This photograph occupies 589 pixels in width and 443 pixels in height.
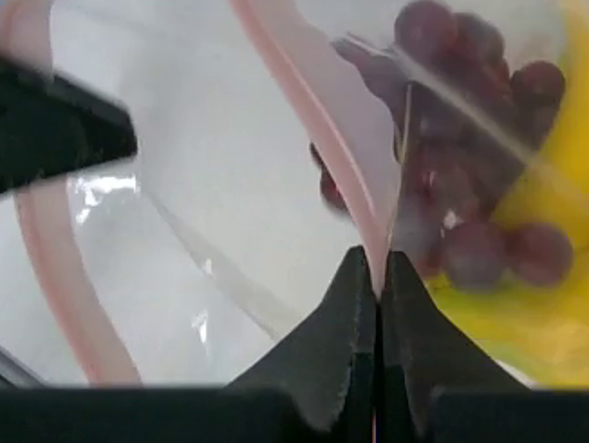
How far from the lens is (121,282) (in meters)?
0.600

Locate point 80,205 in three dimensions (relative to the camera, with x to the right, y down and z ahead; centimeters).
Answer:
(-18.2, -1.5, 63.8)

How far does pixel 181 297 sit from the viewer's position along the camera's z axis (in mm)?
562

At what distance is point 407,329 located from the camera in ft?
0.323

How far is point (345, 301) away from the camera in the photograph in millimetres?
113

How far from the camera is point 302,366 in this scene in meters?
0.088

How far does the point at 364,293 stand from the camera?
0.380 feet

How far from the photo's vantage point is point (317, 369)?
0.086 metres

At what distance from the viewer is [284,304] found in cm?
50.6

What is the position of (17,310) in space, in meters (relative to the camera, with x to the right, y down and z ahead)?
(-0.245, 0.078, 0.674)

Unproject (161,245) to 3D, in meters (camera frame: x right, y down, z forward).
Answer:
(-0.103, 0.018, 0.578)

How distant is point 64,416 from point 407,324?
0.070m

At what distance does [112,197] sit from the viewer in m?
0.615
